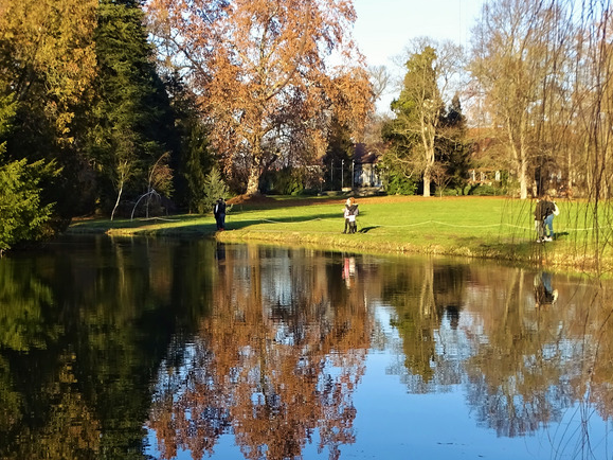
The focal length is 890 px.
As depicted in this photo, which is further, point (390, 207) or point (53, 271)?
point (390, 207)

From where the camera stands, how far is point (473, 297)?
17273mm

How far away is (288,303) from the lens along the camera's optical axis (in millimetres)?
16394

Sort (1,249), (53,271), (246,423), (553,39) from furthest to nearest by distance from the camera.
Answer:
(1,249)
(53,271)
(246,423)
(553,39)

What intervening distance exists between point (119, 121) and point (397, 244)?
23675 mm

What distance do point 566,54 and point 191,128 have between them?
5133cm

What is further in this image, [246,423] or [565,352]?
[565,352]

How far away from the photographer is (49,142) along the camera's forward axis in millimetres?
31300

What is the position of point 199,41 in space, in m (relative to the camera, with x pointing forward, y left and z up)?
(54.69, 6.62, 11.65)

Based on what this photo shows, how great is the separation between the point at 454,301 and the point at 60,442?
10.6 metres

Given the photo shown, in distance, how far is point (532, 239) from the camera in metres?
4.81

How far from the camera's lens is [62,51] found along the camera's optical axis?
31947 millimetres

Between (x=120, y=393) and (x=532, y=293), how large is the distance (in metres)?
10.7

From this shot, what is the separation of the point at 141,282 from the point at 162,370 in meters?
9.74

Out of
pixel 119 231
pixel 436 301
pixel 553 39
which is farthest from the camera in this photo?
pixel 119 231

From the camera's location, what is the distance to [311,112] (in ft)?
180

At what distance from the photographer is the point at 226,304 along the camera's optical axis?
16.1 m

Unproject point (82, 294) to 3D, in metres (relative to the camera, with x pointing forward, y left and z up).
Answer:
(17.46, 4.49, -1.29)

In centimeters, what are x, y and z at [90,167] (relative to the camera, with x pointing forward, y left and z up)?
(4337, 1072, 308)

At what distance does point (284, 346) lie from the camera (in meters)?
12.0

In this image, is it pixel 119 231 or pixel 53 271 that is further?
pixel 119 231

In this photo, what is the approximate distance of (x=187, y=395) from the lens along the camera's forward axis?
8.98 m

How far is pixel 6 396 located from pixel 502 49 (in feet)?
21.1
